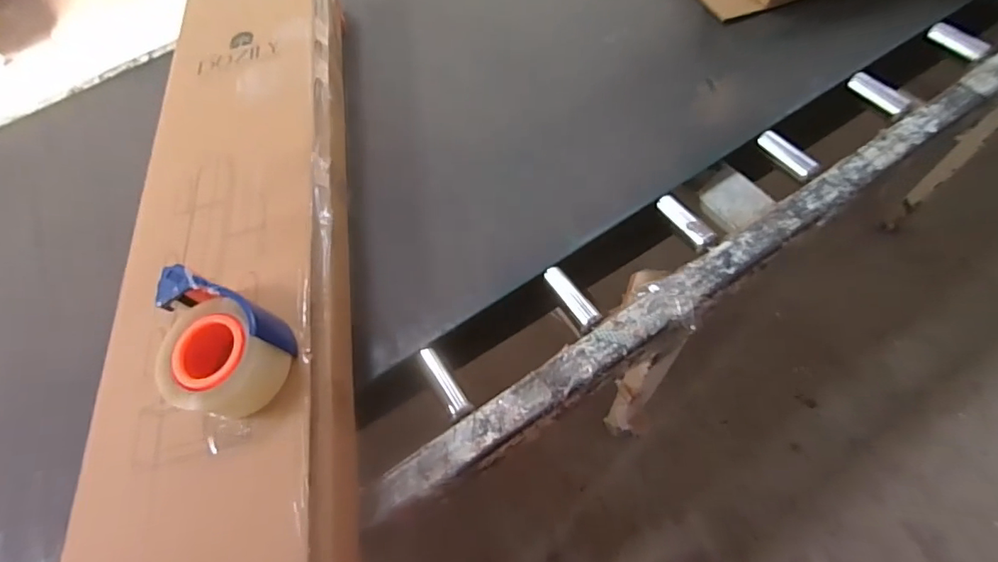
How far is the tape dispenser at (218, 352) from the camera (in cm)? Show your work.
Edge pixels: (181, 264), (182, 410)
Actual size ≈ 14.4 cm
Apparent size = sqrt((182 - 181)^2 + (410 - 264)^2) = 146 px
Focal length ≈ 490 px
Distance = focal length * actual size / apparent size = 490 * 14.4 / 146 = 48.3 cm
